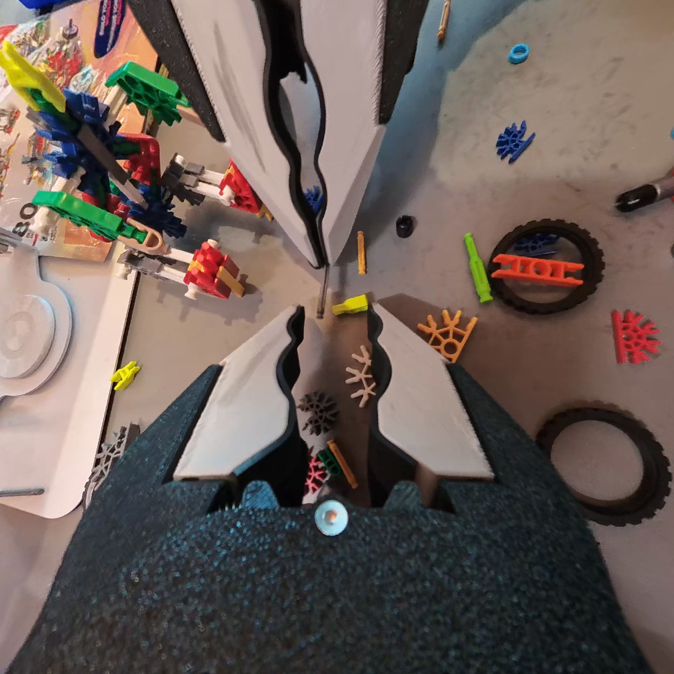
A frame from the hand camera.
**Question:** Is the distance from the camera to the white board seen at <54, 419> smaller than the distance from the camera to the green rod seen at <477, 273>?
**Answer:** no

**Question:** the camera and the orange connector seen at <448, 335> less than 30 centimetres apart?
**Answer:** yes

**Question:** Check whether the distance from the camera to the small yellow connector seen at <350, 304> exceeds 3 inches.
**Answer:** yes

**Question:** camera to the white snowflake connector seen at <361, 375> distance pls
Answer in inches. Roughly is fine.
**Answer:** The camera is 6 inches from the white snowflake connector seen at <361, 375>.

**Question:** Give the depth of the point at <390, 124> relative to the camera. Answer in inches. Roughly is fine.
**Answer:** 7 inches from the camera.

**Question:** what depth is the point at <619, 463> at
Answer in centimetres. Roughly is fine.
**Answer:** It's about 12 centimetres away.

